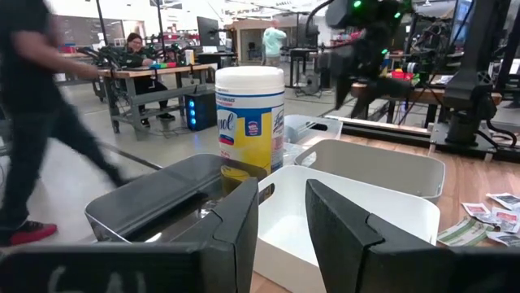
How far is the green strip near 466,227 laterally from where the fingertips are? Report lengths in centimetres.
right: 28.0 centimetres
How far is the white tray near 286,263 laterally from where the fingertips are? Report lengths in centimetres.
right: 1.4 centimetres
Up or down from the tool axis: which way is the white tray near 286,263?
down
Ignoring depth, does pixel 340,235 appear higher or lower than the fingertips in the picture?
lower
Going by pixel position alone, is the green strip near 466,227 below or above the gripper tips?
below
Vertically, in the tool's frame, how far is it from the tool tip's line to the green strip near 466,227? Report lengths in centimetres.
down: 17.5 centimetres
